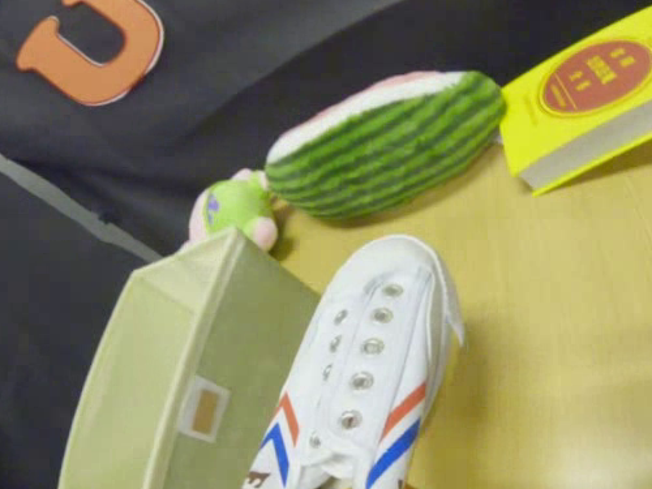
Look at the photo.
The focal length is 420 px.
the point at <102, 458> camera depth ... 33 centimeters
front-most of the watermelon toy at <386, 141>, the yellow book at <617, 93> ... the yellow book
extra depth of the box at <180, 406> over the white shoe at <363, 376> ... 8 centimeters
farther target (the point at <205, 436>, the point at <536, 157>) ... the point at <536, 157>
